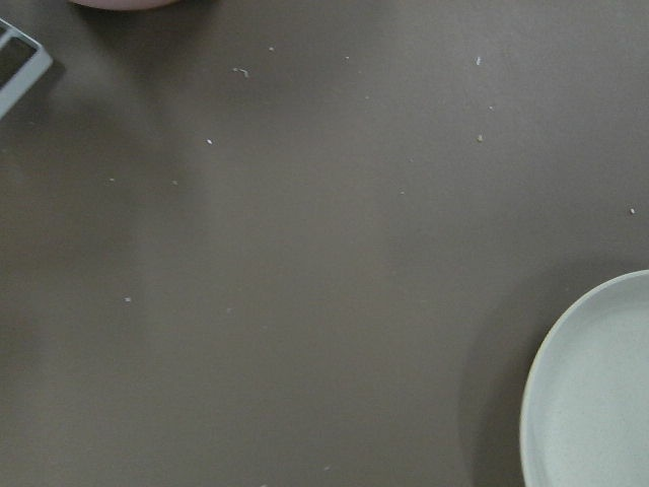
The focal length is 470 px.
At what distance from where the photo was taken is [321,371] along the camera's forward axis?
10.97 inches

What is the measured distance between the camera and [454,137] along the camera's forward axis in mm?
316

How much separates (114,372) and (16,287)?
0.255ft

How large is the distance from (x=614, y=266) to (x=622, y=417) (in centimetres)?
9.3

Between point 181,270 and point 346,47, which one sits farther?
point 346,47

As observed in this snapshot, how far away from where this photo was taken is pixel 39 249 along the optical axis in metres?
0.283

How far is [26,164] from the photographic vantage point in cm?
29.4

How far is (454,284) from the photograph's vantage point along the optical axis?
0.295m

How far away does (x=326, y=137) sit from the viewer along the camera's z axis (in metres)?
0.310

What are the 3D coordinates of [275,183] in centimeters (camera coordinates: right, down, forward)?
(-3.2, -4.0, 30.1)

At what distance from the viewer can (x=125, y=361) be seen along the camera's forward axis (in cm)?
27.3

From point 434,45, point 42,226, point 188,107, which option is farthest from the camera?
point 434,45

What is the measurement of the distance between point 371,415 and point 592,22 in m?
0.318

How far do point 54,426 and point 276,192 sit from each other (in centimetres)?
18.5

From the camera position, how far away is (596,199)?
31.3 cm

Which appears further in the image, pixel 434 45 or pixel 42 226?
pixel 434 45

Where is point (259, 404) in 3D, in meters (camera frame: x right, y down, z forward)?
(-0.038, 0.091, 0.272)

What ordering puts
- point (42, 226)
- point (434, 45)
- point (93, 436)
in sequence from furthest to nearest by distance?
point (434, 45), point (42, 226), point (93, 436)

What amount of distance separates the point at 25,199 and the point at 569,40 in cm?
38.2

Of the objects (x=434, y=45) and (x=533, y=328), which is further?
(x=434, y=45)

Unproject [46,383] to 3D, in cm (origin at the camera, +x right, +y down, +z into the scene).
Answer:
(-15.8, 7.8, 26.7)

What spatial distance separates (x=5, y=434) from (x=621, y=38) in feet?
1.561

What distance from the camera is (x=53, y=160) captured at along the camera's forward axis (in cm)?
29.5
